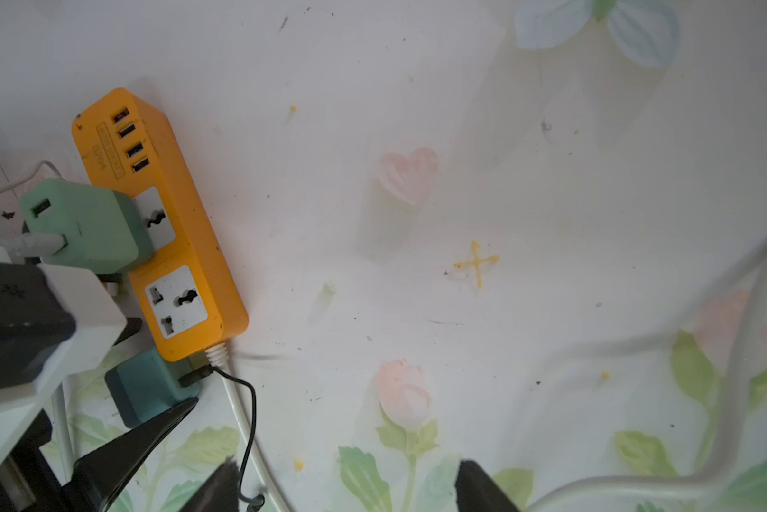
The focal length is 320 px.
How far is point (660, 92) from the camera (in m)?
0.178
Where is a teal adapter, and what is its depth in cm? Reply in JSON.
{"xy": [141, 385], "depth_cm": 21.1}
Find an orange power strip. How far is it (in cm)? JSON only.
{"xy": [217, 271], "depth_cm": 21.0}
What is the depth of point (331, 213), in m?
0.212
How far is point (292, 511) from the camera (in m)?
0.228
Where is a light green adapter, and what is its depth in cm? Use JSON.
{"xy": [88, 222], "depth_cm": 16.2}
